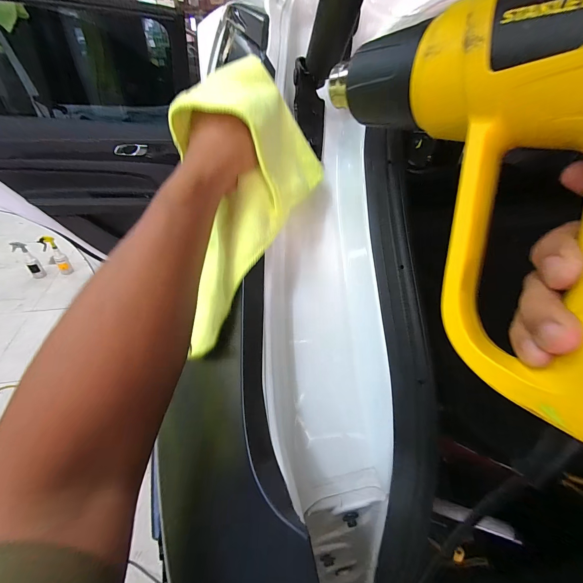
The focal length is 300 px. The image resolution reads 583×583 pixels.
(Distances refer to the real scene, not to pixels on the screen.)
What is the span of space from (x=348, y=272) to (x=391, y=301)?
6.9 centimetres

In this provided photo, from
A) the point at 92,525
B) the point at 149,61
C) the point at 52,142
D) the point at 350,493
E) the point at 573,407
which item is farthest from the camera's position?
the point at 149,61

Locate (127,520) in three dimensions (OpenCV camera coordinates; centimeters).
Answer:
(-10.0, 14.0, 18.1)

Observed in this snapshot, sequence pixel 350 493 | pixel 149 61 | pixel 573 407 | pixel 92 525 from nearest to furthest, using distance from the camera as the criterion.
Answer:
pixel 573 407
pixel 92 525
pixel 350 493
pixel 149 61

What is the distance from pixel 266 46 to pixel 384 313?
0.309 metres

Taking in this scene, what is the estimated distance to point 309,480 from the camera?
30.1 cm

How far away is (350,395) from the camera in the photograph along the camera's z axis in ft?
1.041

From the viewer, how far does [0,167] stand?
1.274 metres

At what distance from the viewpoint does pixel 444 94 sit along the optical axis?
6.57 inches

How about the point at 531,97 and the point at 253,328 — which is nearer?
the point at 531,97

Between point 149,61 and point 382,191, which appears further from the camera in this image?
point 149,61

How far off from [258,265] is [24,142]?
5.680ft

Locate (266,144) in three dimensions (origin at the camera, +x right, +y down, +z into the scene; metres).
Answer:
(-0.022, -0.127, 0.255)

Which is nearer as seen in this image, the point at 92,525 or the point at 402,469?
the point at 92,525

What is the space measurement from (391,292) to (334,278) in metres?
0.075

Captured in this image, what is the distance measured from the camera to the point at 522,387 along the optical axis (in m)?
0.145

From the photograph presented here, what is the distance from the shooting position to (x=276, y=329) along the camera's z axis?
0.310 metres

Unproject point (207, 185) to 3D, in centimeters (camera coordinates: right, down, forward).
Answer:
(-6.5, -8.3, 23.0)

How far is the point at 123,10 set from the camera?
1.605 m

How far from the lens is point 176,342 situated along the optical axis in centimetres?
21.8

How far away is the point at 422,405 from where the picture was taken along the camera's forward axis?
254 mm

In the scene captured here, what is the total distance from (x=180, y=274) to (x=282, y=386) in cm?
15.6

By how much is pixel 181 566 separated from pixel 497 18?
0.405m
